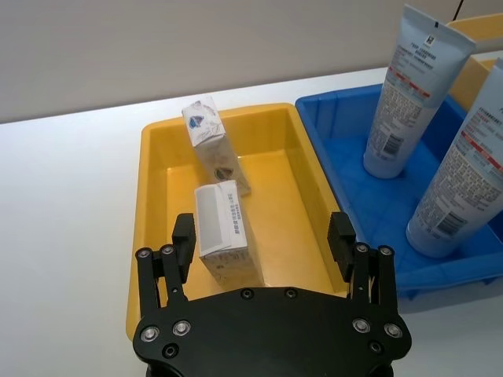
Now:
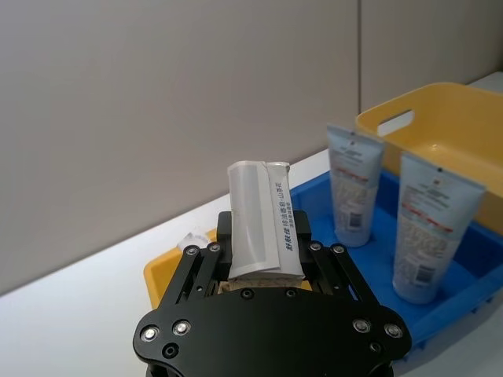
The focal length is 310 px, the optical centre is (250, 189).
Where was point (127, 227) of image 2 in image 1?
[144, 88]
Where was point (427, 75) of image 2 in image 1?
out of view
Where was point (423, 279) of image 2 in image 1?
[445, 229]
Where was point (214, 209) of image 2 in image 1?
[240, 96]
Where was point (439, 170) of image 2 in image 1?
out of view
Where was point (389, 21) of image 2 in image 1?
out of view
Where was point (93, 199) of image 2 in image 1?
[110, 42]
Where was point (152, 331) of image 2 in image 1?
on the gripper
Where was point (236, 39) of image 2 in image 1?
out of view
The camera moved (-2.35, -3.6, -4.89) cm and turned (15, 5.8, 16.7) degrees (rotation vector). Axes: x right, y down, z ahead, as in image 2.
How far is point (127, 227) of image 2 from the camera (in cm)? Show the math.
Same point in image 1: (144, 88)
Lens distortion: small
With the camera's turn undone = (144, 88) rotated by (-15, -5.8, -16.7) degrees = (99, 208)
Shift in x = 99 - 127 = -28 px
Pixels from centre = 99 - 250 = -151 px
Depth = (focal length * move right - pixels from centre * move ahead) / shift = (310 * (-2.35) - (-151) * (-4.89)) / (-28) = (-728.5 - 738.39) / (-28) = -1466.89 / (-28) = 52.4 cm
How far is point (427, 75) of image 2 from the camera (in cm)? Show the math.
Same point in image 1: out of view, so can't triangulate
Depth by eye: about 73.3 cm
